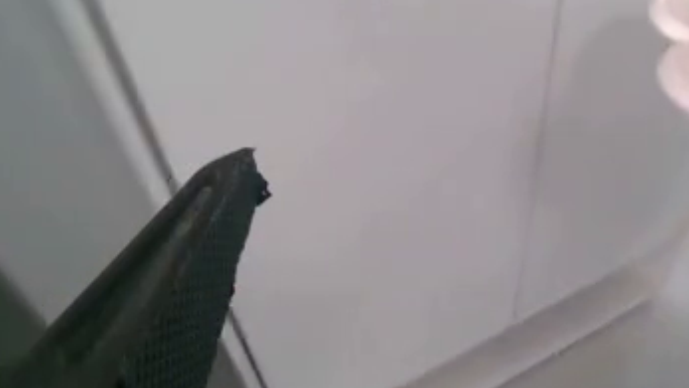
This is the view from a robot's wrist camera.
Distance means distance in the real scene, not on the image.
the spot at pixel (48, 88) / the spot at pixel (646, 233) distance ... 68.2 centimetres.
the spot at pixel (168, 42) z-depth ... 33.0 centimetres.
the spot at pixel (476, 114) distance from viewpoint ... 46.5 centimetres.
